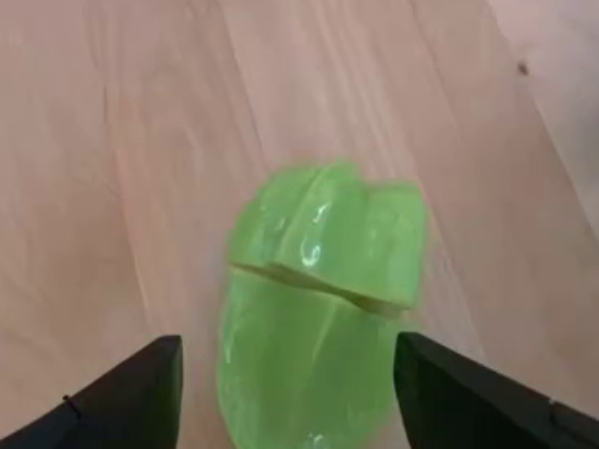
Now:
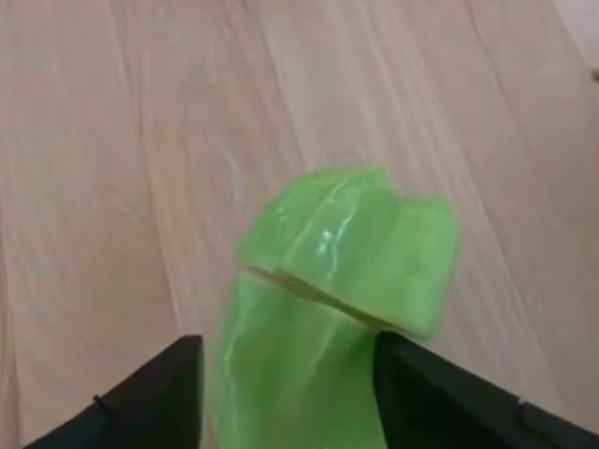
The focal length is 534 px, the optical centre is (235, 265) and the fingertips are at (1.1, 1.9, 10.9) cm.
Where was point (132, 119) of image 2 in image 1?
[97, 93]
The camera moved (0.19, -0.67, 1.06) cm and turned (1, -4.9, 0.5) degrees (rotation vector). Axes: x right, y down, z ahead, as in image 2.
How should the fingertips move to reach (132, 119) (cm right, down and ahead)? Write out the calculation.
In image 1: (97, 93)
Lens distortion: small
Corrected for the turn = (97, 93) rotated by (-1, 4.9, -0.5) degrees = (144, 107)
Parallax in x = 144 - 132 = 12 px
Pixels from centre = 144 - 235 = -91 px
Depth = (focal length · move right - pixels from centre · move ahead) / parallax = (534 · 0.19 - (-91) · 1.06) / 12 = (101.46 - (-96.46)) / 12 = 197.92 / 12 = 16.5 cm
Right of the camera = (x - centre x) · depth / focal length = (132 - 235) · 16.5 / 534 = -3.2 cm
Down from the camera = (y - centre y) · depth / focal length = (119 - 265) · 16.5 / 534 = -4.5 cm
From the fingertips = (right, down, depth) - fingertips = (-3.2, -4.5, 16.5) - (1.1, 1.9, 10.9) = (-4.3, -6.4, 5.6) cm
Would the fingertips close on that exact spot? no
